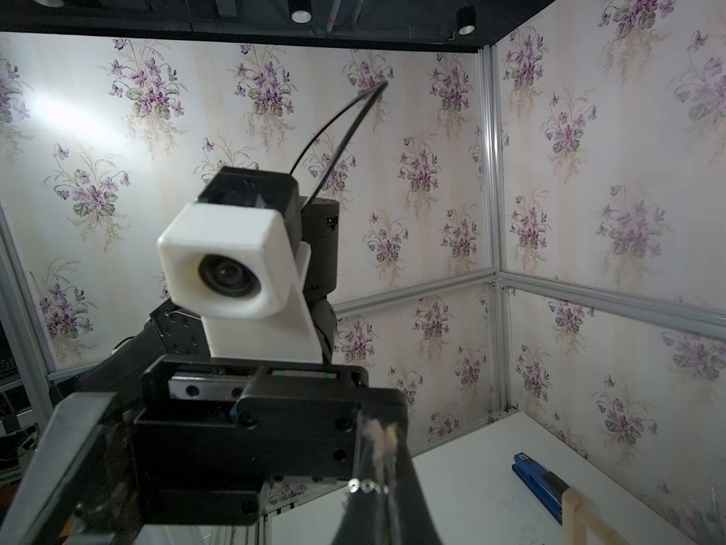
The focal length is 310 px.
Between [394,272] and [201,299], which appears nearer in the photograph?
[201,299]

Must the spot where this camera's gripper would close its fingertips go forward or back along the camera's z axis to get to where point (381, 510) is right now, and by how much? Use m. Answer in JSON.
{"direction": "back", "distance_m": 0.030}

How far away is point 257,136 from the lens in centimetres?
65.5

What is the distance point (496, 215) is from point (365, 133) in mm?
411

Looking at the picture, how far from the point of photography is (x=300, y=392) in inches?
5.19

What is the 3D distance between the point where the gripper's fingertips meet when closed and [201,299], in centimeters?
7.3

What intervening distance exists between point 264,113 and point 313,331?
636 millimetres

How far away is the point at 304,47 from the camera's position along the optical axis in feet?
2.16

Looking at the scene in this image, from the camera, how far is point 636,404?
0.58 m

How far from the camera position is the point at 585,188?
60.6cm

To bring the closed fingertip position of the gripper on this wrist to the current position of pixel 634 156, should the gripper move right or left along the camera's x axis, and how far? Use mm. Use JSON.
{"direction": "right", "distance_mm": 483}

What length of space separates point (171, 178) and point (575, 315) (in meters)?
0.90

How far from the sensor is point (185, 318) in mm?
231

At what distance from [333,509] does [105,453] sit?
703 mm

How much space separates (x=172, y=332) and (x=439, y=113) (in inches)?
29.72

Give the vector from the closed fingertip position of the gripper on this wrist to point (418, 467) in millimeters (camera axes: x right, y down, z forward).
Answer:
(131, 394, 647)

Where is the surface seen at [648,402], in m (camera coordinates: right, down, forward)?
(0.550, 0.232, 0.555)

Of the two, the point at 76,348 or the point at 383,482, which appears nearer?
the point at 383,482

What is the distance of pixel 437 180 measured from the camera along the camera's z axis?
2.588ft

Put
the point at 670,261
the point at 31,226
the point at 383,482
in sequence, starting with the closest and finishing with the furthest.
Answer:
the point at 383,482 < the point at 670,261 < the point at 31,226

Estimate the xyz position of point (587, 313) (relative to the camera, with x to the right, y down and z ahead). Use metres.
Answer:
(0.498, 0.084, 0.646)

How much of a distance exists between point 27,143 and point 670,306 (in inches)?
43.87

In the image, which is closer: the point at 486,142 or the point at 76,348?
the point at 76,348

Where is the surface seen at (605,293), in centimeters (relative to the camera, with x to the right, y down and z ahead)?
(49.4, 4.0, 59.0)

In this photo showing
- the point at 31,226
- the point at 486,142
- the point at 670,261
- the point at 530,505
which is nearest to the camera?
the point at 670,261

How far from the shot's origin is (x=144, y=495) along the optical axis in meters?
0.14

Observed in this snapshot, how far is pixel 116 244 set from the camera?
23.93 inches
